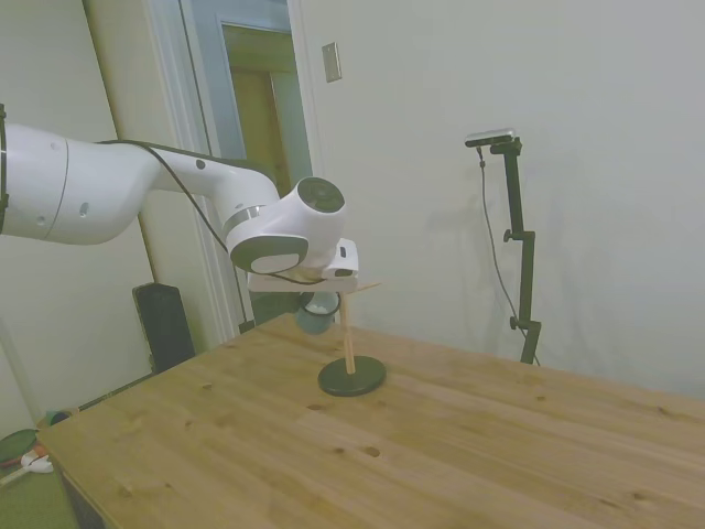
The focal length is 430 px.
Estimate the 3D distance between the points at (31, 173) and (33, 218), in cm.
4.3
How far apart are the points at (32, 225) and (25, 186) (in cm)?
4.0
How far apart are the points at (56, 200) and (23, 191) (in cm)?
2.6
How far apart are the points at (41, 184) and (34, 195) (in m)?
0.012
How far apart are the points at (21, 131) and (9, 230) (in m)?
0.094
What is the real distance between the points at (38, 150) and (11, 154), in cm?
2.2
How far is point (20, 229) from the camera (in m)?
0.415
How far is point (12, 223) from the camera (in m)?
0.405
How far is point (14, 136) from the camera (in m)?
0.397
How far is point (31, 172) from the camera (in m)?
0.396
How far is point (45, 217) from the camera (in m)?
0.414
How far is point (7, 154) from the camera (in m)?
0.385
